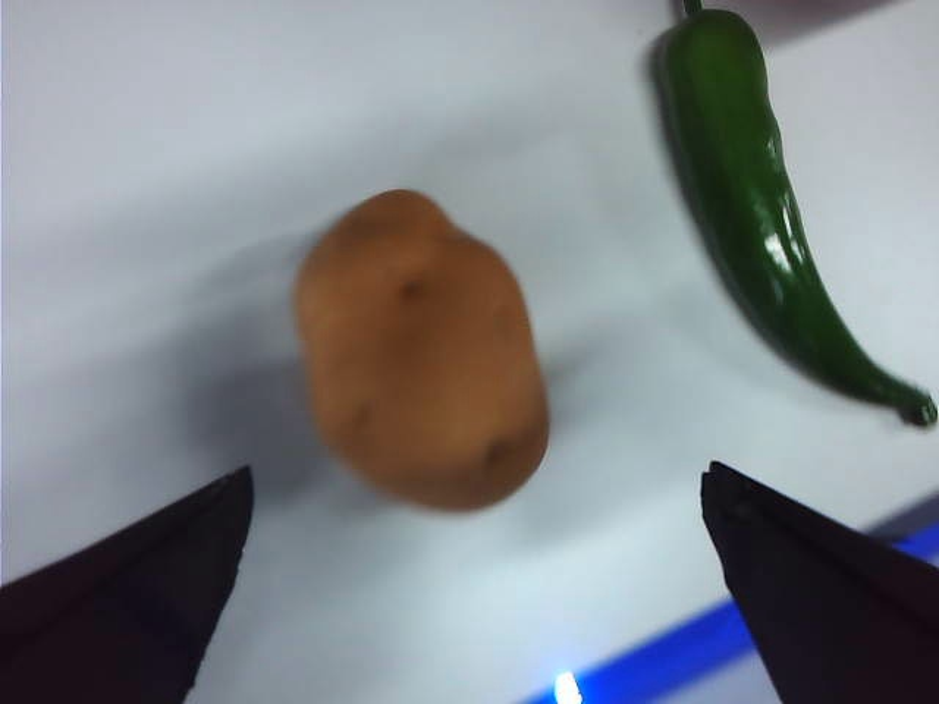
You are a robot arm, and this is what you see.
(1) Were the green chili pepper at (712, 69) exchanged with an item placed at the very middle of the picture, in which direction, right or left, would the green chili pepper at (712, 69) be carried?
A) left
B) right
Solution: A) left
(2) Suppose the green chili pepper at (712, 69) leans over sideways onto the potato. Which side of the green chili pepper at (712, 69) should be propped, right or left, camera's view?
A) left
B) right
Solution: A) left
